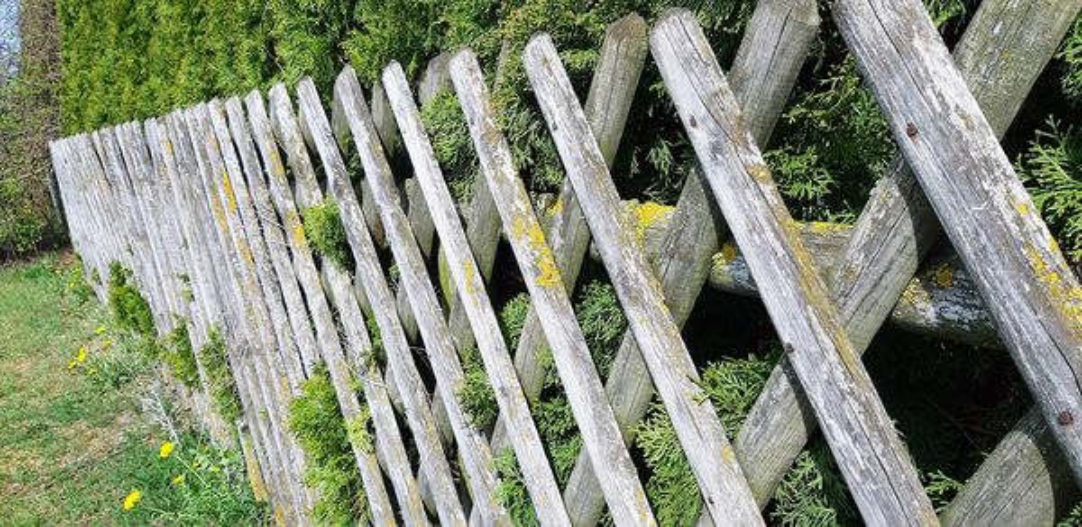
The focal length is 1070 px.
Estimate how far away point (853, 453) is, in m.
1.415
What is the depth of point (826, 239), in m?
1.473
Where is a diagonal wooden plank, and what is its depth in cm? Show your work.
Pixel: (238, 318)
Endpoints: (170, 116), (303, 517)
Apparent size = √((303 - 170)² + (517 - 116)²) = 422 px
Real size ≈ 116.1 cm
Depth = focal length · real size / apparent size = 1070 · 116.1 / 422 = 294.4 cm
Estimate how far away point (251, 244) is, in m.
2.805
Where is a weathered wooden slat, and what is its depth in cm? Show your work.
Pixel: (246, 291)
Endpoints: (188, 110), (311, 500)
Apparent size = √((311 - 188)² + (500 - 110)²) = 409 px
Real size ≈ 109.0 cm
Depth = focal length · real size / apparent size = 1070 · 109.0 / 409 = 285.2 cm
